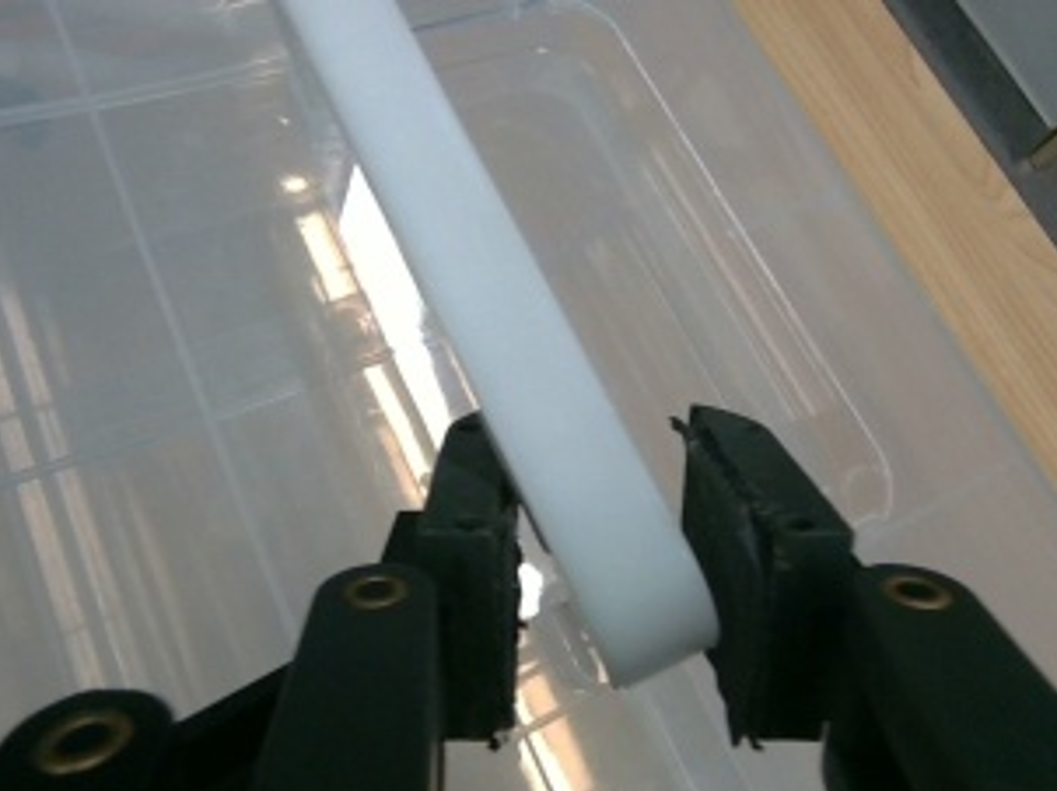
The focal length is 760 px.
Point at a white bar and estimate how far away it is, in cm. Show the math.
Location: (498, 316)
Endpoints: (452, 345), (552, 295)
Size in pixels = √((552 - 452)² + (345 - 295)²) = 112 px
Actual size ≈ 1.4 cm
Depth = focal length × actual size / size in pixels = 760 × 1.4 / 112 = 9.5 cm
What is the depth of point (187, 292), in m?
0.308
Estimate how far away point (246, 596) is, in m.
0.271
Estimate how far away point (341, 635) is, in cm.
6.3
